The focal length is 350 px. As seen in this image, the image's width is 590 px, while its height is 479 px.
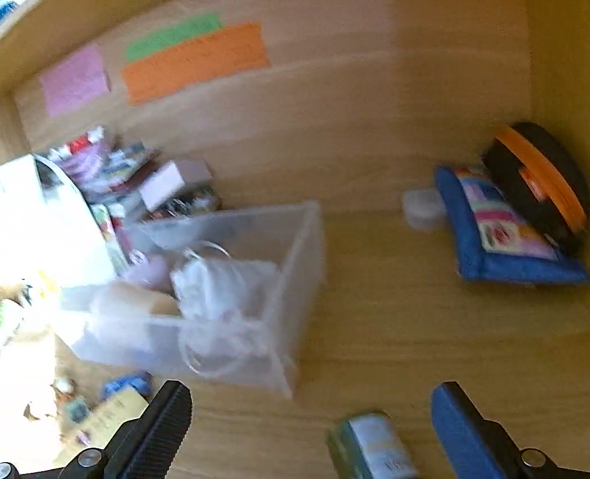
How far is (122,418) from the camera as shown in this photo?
206 millimetres

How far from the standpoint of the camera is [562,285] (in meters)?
0.266

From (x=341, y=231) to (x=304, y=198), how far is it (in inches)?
3.00

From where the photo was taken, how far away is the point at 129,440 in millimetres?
68

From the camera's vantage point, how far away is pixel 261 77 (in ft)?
1.301

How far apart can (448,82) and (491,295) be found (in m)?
0.249

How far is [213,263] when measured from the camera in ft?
0.926

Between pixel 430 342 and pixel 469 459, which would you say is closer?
pixel 469 459

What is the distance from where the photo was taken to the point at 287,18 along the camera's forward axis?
35.2 cm

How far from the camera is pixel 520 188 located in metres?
0.261

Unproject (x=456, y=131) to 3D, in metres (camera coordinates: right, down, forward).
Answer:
(0.192, -0.139, 0.378)

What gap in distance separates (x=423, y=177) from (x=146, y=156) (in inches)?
14.30

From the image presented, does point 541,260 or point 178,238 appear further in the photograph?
point 178,238

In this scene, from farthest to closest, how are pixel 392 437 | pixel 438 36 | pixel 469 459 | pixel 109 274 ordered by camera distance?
pixel 109 274, pixel 438 36, pixel 392 437, pixel 469 459

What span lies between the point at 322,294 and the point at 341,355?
0.080 meters

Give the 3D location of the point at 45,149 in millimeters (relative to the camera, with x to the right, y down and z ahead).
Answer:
(-445, -182, 492)

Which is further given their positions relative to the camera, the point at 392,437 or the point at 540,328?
the point at 540,328

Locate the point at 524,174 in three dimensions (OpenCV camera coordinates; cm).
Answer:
(19.9, -6.6, 25.4)

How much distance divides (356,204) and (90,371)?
1.249 ft

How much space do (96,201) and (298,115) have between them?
11.08 inches

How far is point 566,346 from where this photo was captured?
0.681ft

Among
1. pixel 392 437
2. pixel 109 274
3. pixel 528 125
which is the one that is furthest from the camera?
pixel 109 274

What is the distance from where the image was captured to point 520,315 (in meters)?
0.249
